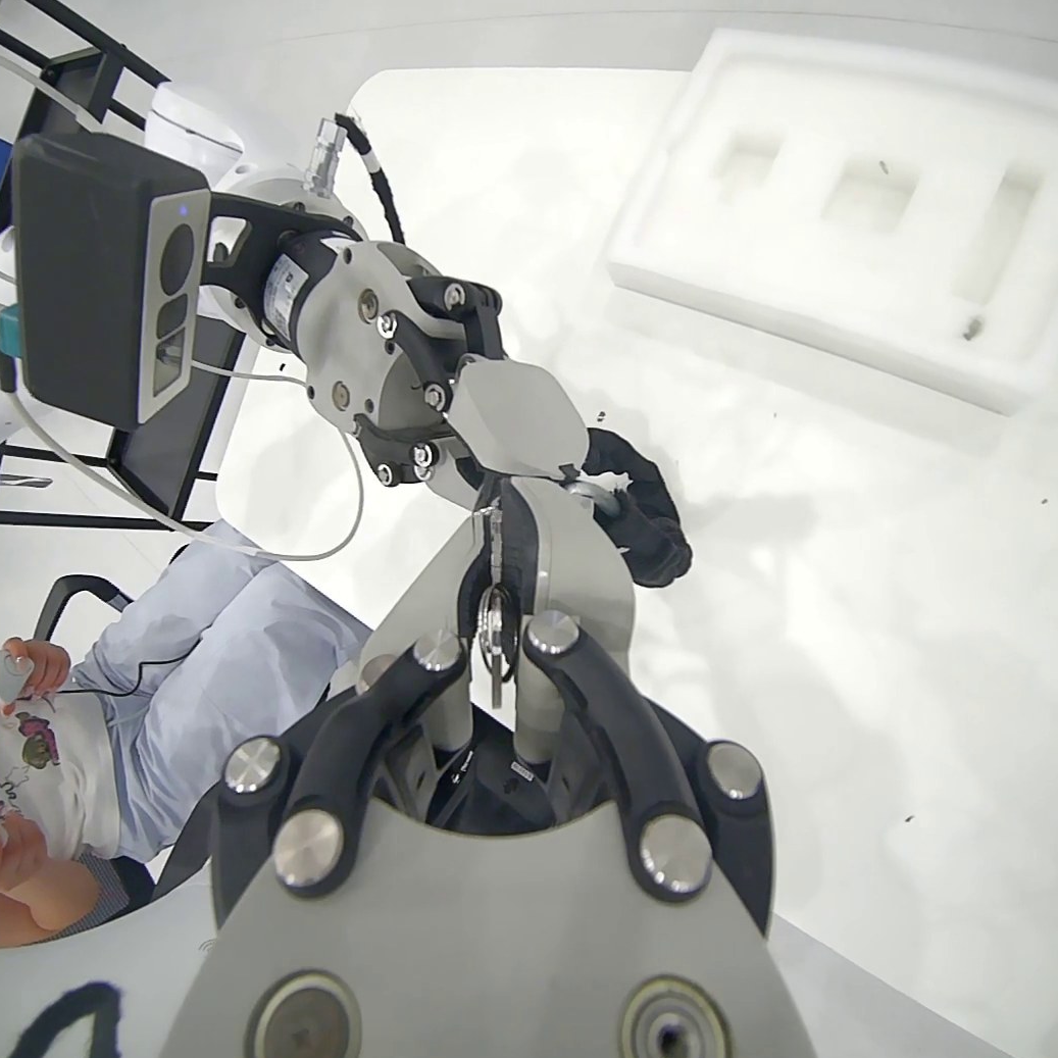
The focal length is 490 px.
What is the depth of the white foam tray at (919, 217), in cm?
32.5
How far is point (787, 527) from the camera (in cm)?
35.2
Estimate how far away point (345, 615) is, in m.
0.747
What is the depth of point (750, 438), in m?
0.367
